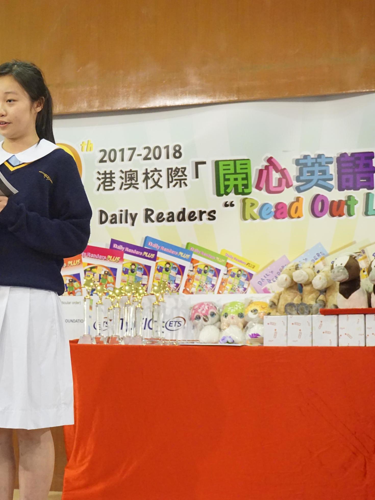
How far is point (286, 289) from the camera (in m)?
4.911
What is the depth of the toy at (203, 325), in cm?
513.0
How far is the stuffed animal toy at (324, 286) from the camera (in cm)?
491.0
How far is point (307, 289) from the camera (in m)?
4.878
